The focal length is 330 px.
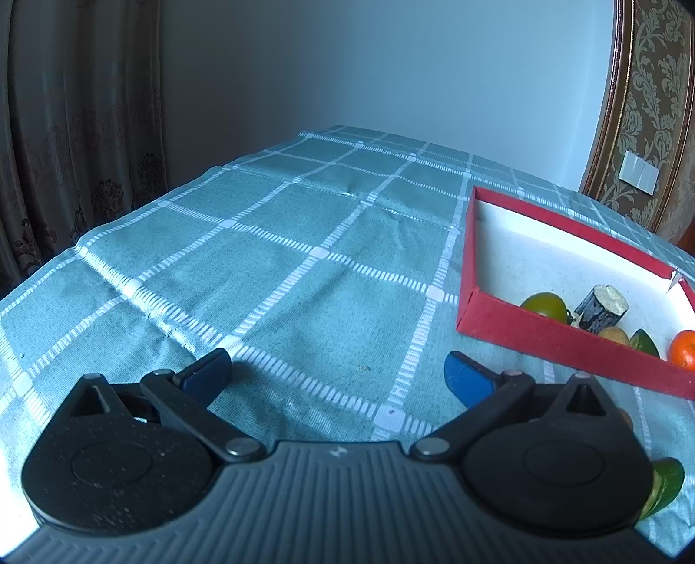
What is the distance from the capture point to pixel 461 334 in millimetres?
190

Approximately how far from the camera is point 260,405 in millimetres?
140

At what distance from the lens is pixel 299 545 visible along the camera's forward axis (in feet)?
0.117

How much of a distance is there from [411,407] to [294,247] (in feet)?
0.491

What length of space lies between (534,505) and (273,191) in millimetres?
330

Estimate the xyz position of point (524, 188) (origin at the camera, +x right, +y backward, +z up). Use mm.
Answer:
(307, -458, 142)

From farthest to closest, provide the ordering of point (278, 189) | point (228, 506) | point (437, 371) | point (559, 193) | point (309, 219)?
point (559, 193) → point (278, 189) → point (309, 219) → point (437, 371) → point (228, 506)

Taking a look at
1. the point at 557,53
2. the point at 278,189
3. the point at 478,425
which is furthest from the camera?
the point at 557,53

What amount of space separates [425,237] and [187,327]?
8.19 inches

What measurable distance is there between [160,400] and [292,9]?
89.1 cm

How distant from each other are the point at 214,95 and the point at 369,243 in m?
0.782

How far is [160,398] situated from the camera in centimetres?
7.6

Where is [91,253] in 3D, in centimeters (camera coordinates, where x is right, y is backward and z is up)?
(-20.7, -21.3, 1.8)

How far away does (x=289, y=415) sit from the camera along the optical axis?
0.137 m

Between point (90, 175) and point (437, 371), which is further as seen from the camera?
point (90, 175)

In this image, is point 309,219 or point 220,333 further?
point 309,219

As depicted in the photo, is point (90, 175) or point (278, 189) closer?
point (278, 189)

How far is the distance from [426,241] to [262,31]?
76.3cm

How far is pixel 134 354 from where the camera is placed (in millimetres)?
148

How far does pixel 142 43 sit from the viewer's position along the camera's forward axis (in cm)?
60.4

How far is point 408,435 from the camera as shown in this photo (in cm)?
13.2

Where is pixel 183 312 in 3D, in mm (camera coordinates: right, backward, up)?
(-93, -178, -22)

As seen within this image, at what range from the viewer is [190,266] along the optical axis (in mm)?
215
